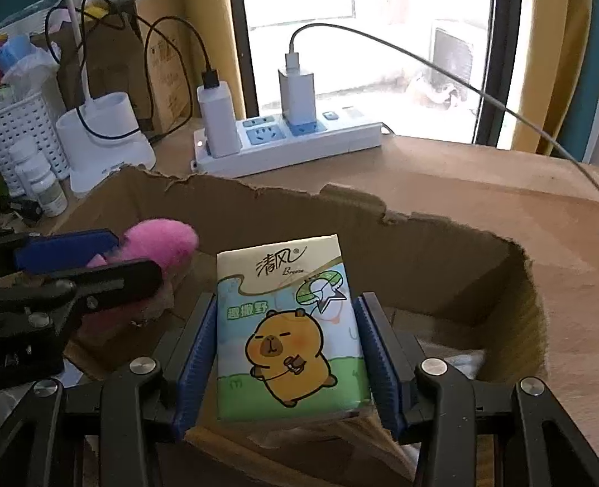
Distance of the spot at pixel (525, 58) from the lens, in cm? About 61.1 centimetres
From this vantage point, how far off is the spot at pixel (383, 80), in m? About 1.912 metres
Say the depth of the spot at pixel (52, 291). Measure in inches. About 3.8 inches
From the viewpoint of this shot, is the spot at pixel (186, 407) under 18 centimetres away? Yes
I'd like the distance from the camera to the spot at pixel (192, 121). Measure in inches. About 16.6 inches
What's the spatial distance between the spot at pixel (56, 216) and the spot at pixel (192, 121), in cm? About 21.9 centimetres
